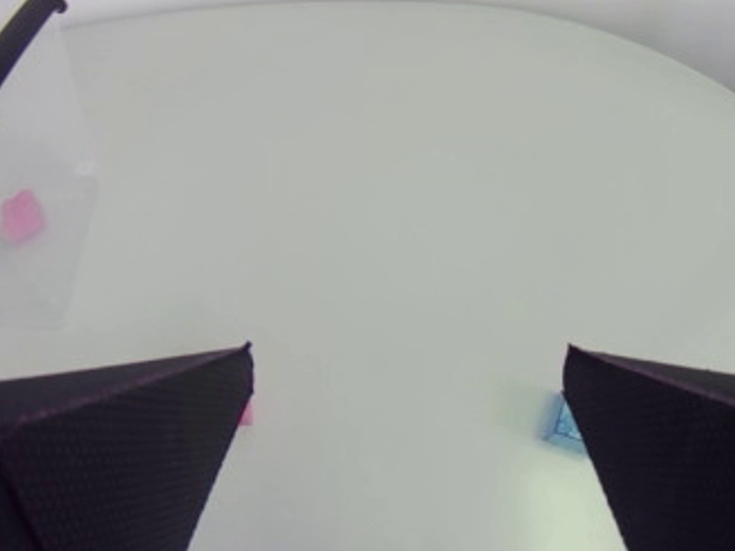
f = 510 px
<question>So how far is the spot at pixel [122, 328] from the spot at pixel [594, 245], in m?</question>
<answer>Looks like 0.334 meters.</answer>
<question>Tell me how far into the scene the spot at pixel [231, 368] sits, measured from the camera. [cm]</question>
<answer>It's roughly 9.8 centimeters from the lens.</answer>
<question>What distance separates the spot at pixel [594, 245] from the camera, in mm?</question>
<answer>343 millimeters or so.</answer>
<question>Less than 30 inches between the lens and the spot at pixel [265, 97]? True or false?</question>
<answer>true</answer>
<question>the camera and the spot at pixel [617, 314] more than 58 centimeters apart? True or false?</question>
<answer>false</answer>
